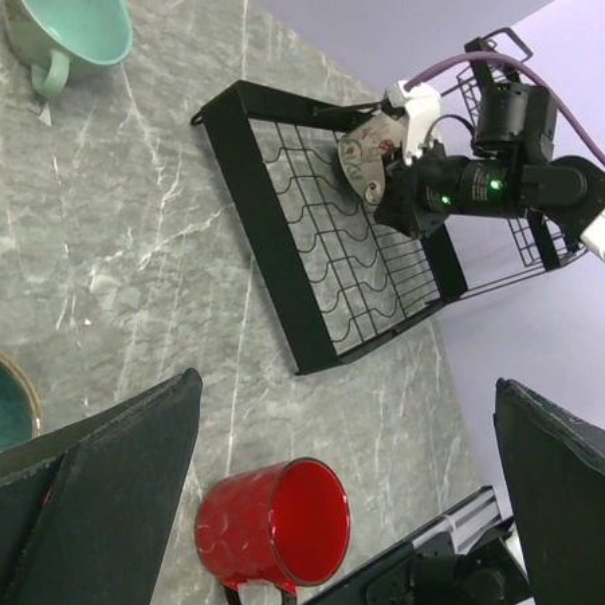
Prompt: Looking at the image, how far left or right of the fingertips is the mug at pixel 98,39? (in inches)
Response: left 8.2 inches

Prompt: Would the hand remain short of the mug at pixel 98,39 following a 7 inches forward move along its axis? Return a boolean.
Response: true

